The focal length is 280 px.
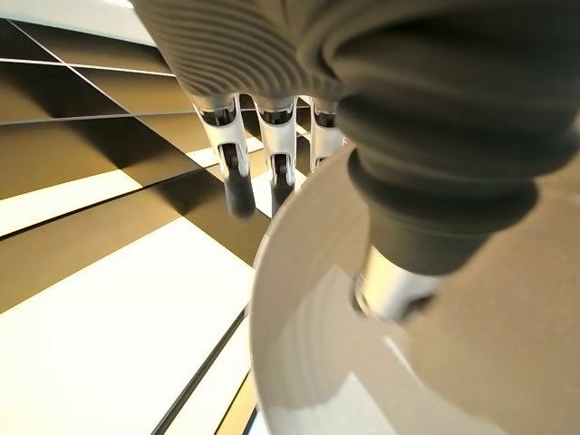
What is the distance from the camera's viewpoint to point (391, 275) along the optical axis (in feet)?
0.29

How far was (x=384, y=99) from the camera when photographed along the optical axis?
0.176ft

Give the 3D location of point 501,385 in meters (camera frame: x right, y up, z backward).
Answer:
(0.097, -0.072, -0.135)

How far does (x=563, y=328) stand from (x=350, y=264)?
0.09 m

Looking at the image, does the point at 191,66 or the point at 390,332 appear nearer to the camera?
the point at 191,66

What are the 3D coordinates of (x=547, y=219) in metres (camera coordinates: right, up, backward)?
(0.105, 0.006, -0.119)

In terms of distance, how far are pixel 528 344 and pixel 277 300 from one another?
0.12 m

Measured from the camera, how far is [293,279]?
13.4cm

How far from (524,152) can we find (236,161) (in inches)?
4.92

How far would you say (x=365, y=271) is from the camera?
0.344 ft

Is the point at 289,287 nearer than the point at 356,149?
No

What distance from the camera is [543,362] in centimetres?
12.6

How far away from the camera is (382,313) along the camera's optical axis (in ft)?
0.35

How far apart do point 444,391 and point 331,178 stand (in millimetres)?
125

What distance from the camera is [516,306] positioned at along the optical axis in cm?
12.9

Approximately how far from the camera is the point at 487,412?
0.454ft

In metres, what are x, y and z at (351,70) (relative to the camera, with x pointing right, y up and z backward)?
(0.011, 0.032, -0.055)

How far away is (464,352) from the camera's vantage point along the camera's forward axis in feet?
0.47

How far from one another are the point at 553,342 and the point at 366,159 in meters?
0.13

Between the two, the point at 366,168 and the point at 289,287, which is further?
the point at 289,287
